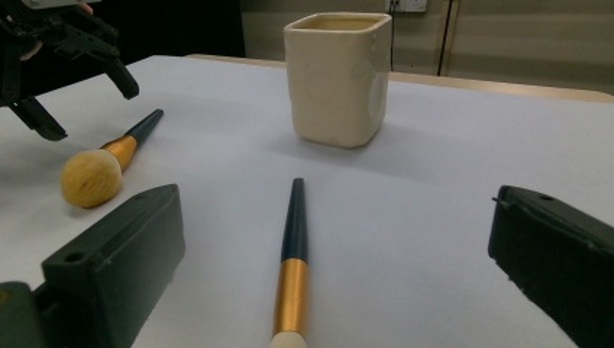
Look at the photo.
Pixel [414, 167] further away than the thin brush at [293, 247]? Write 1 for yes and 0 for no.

1

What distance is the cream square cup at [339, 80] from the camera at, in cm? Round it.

26 centimetres

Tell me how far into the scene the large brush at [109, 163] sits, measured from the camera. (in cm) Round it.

26 centimetres

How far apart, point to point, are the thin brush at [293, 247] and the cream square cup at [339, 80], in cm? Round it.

15 centimetres

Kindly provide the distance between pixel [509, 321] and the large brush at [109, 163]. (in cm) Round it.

30 centimetres

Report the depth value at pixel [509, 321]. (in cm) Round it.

16 centimetres

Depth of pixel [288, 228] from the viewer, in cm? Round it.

21 centimetres

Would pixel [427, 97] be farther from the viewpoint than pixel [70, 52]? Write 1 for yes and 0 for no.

1

